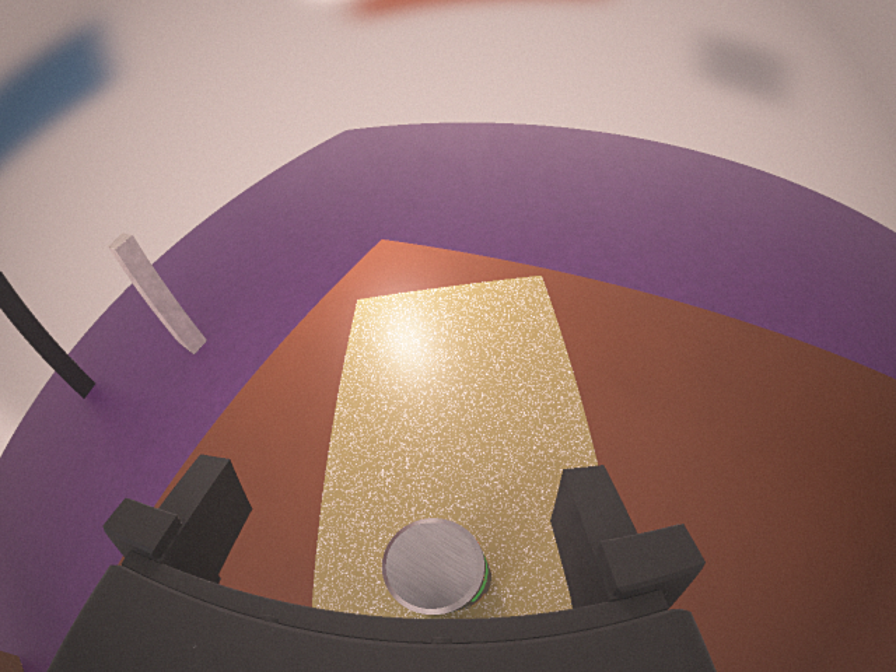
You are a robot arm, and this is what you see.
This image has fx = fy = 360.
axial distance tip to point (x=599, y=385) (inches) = 10.8
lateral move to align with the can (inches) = 0.4 right
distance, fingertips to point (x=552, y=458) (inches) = 11.4
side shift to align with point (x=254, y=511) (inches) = 8.3 left
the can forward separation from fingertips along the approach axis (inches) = 2.0
